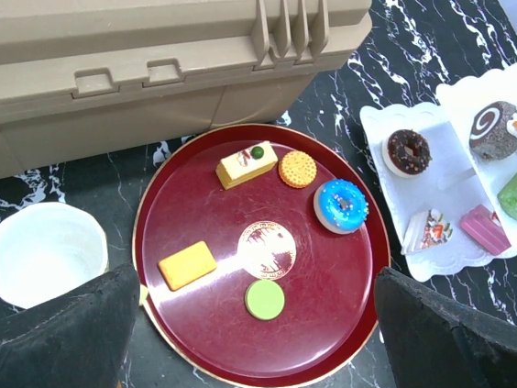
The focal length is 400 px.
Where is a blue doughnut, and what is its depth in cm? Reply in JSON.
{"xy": [342, 204], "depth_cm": 48.0}
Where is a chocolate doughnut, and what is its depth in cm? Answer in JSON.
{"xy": [407, 149], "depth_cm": 53.3}
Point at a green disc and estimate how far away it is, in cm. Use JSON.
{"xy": [264, 298], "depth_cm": 44.0}
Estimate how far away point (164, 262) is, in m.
0.414
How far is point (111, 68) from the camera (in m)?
0.268
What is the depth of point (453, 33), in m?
0.677
